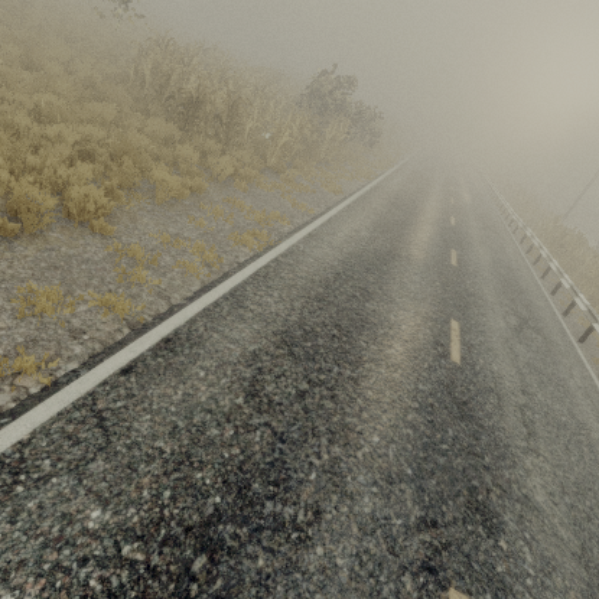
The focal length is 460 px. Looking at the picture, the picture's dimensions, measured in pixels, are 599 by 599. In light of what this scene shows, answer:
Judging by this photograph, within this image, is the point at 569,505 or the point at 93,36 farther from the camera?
the point at 93,36

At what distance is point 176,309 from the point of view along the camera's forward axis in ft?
19.1

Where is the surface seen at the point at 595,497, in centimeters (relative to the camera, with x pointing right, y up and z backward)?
(388, -257, -590)

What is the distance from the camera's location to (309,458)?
443cm

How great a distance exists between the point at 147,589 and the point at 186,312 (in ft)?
10.7

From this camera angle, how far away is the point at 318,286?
7858 millimetres

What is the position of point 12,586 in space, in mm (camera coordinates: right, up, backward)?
(-1608, -1613, -2784)

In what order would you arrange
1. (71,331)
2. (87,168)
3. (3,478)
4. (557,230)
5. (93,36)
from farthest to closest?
(557,230)
(93,36)
(87,168)
(71,331)
(3,478)

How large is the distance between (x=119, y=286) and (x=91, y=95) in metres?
9.09

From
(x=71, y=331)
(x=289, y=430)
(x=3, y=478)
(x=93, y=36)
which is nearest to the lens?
(x=3, y=478)

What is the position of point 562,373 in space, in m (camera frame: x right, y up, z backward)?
(5.45, -1.51, -9.28)

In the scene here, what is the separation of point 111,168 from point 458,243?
437 inches

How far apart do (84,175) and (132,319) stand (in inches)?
116

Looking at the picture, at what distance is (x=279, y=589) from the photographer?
3.29 meters

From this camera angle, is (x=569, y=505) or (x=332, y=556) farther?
(x=569, y=505)

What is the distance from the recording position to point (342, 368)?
5.96 meters

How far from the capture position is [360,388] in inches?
225

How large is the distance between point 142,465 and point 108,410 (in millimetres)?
631

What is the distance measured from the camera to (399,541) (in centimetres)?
401

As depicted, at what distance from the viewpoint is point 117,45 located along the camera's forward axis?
2021cm

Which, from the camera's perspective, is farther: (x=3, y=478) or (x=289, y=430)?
(x=289, y=430)

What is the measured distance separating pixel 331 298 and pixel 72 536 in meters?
5.19

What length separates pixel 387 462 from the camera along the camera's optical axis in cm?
479
